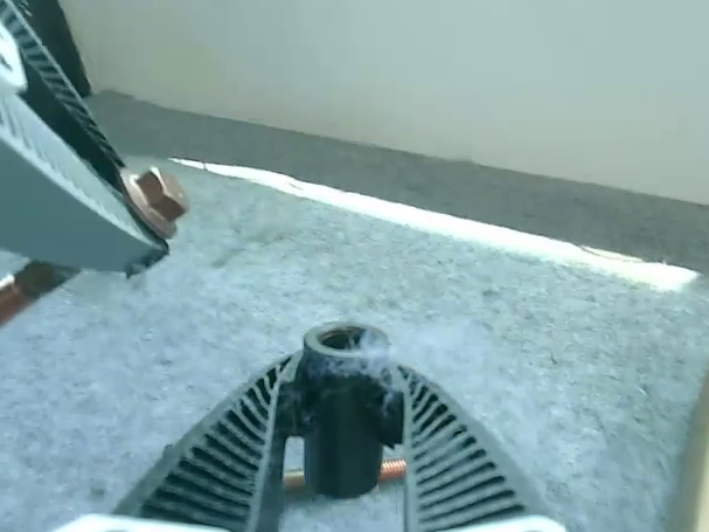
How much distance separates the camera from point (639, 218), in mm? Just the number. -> 396
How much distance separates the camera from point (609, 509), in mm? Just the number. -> 217
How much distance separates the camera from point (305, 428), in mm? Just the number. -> 114
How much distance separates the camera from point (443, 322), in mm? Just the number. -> 316
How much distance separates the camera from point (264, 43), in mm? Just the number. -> 546
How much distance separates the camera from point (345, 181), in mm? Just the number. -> 476
